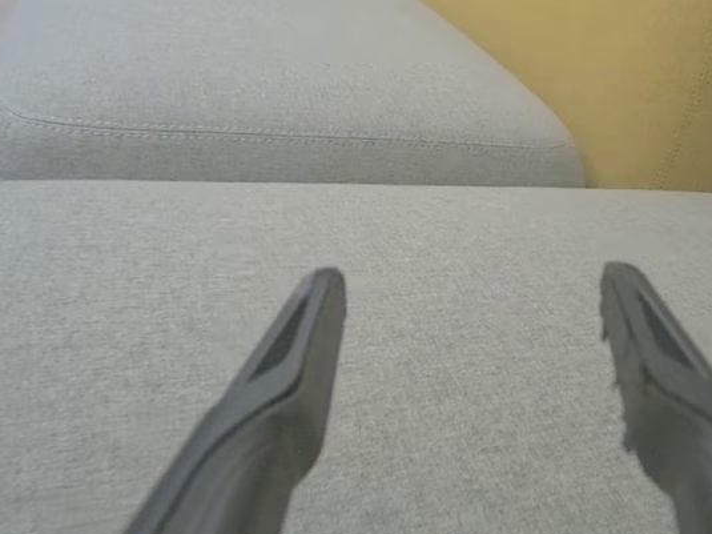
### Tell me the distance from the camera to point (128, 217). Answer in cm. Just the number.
33.6

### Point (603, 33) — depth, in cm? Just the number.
68.1

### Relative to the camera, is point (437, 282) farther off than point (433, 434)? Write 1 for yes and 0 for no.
1

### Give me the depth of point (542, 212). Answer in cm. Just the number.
40.2

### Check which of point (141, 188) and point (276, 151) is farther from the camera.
point (276, 151)

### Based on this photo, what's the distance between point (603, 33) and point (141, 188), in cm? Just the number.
54.0

